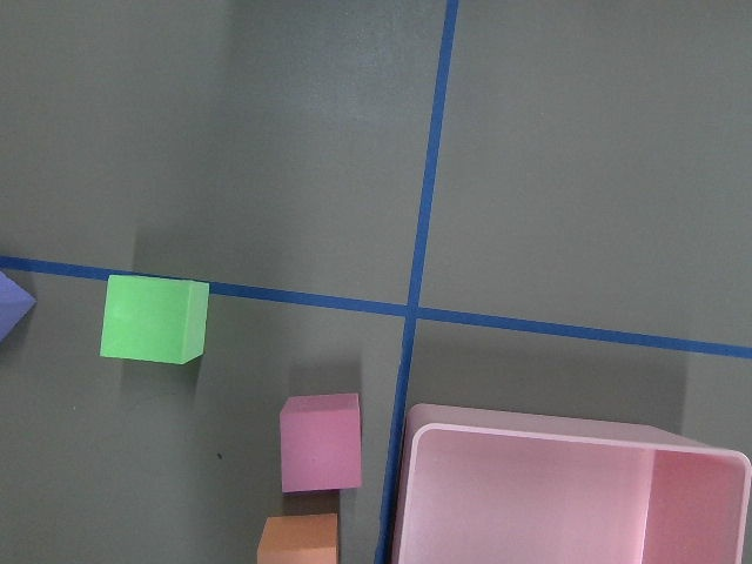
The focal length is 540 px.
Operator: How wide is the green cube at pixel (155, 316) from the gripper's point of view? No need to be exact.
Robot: ~7 cm.
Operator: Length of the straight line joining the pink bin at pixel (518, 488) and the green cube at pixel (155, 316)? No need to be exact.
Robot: ~34 cm.
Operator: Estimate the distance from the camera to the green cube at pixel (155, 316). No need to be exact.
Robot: ~40 cm.
